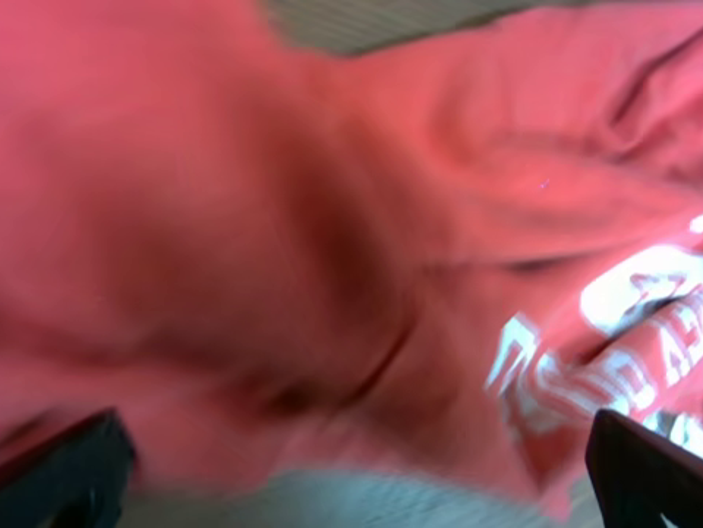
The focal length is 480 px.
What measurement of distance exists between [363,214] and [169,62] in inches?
2.47

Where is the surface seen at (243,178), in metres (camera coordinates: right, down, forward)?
(-0.027, -0.021, 0.120)

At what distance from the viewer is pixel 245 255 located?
12.2cm

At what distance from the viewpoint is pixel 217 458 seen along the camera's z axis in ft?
0.404

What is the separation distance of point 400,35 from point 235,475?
5.26 inches

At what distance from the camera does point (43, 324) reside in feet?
0.326

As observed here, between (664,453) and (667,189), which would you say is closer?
(664,453)

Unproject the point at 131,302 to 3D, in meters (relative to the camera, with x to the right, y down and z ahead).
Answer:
(-0.050, 0.009, 0.108)

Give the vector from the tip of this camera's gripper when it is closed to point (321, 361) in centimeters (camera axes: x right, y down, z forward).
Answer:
(-1.0, -0.6, 4.2)

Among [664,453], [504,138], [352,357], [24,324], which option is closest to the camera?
[664,453]

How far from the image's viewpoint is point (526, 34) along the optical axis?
16.5 centimetres

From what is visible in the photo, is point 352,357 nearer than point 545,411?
Yes

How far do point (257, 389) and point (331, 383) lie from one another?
2.3cm

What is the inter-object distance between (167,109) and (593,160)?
15.7 centimetres

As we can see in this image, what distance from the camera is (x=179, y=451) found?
0.385ft

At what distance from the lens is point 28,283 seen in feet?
0.317

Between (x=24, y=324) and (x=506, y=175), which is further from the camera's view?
(x=506, y=175)

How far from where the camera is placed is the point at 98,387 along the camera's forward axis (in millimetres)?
106

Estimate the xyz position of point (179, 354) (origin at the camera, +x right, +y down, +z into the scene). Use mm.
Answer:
(-42, 22, 116)

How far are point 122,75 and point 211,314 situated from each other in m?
0.057

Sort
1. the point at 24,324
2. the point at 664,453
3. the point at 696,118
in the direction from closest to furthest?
the point at 664,453 → the point at 24,324 → the point at 696,118

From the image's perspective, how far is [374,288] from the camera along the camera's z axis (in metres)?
0.143

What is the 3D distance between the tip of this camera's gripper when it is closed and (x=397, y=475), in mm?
75

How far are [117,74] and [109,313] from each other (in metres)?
0.052

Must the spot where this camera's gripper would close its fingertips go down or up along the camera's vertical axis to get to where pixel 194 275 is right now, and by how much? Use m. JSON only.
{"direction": "up", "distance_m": 0.031}

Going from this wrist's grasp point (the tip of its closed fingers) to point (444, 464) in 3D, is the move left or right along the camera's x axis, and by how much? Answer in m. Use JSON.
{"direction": "right", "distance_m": 0.031}

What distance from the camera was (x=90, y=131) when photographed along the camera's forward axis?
100mm
